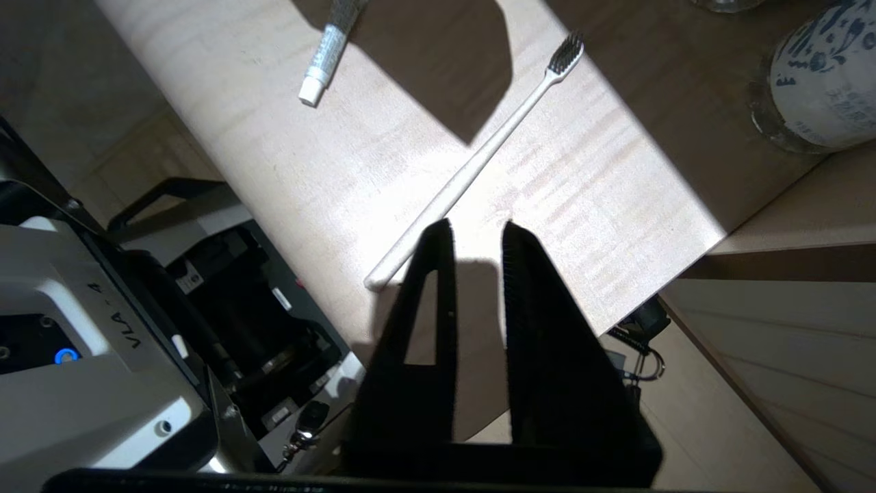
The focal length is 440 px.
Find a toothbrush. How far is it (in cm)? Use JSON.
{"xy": [570, 52], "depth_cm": 23.3}
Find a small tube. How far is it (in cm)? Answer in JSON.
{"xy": [324, 53], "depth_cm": 23.6}
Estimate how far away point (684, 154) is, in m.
0.236
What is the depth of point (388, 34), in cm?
24.5
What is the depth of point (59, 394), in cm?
23.9
